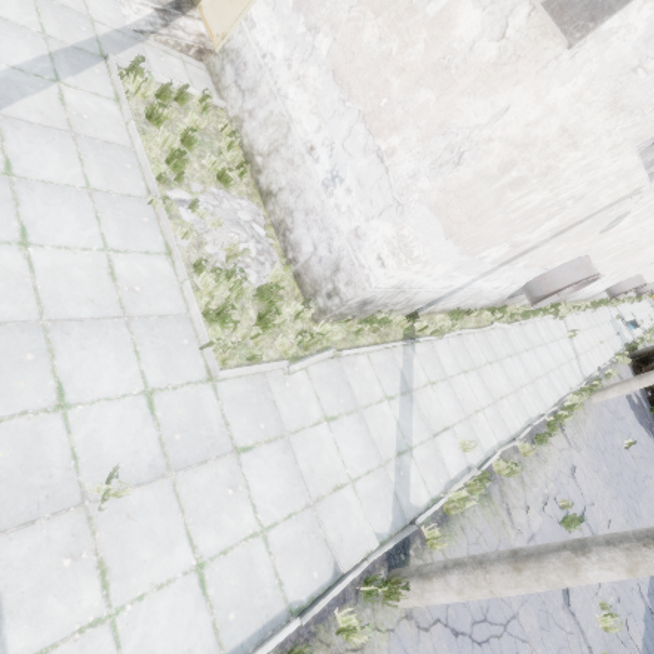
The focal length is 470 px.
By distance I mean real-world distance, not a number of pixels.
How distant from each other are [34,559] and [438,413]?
8.19 meters

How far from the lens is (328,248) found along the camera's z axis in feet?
27.8

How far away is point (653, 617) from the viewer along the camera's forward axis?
14459 mm

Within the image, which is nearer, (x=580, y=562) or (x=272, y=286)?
(x=580, y=562)

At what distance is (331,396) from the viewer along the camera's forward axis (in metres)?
8.24

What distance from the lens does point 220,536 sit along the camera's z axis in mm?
5586

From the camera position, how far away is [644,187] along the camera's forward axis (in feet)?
29.7

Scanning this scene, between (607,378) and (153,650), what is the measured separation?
2576 cm

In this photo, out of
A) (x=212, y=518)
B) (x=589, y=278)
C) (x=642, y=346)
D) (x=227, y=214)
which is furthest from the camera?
(x=642, y=346)

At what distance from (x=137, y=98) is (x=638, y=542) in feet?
31.1

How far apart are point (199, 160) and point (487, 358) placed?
1006 centimetres

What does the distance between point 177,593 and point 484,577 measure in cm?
382

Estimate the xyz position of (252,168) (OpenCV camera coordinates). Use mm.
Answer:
(-1541, -3286, 9471)

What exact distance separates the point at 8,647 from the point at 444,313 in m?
11.8

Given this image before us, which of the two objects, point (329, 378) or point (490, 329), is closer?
point (329, 378)

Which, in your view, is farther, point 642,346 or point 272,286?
point 642,346

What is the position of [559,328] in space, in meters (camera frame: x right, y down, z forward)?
(10.79, -0.04, 23.09)

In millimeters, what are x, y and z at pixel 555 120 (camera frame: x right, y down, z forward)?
(2960, -2712, 6255)

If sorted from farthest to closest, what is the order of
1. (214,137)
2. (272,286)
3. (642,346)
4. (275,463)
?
(642,346) → (214,137) → (272,286) → (275,463)

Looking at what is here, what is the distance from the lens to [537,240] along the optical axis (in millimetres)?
9718

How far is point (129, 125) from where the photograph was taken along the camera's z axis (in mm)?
7343

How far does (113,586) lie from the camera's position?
4534 mm

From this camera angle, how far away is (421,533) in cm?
842
